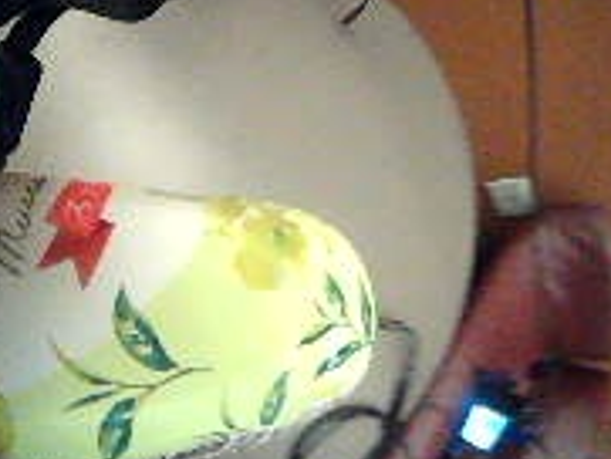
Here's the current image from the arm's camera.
the surface at (356, 177) vs the surface at (403, 62), which is further away
Answer in a sentence.
Of the surface at (356, 177) and the surface at (403, 62), the one sitting further away is the surface at (403, 62).
Quick one: depth of the surface at (170, 69)? Answer in a sentence.
The camera's distance to the surface at (170, 69) comes out to 19.0 centimeters.
How far is the surface at (207, 129) from me, looking through this camera? Answer in a sentence.
The estimated depth of the surface at (207, 129) from the camera is 21.0 centimeters.
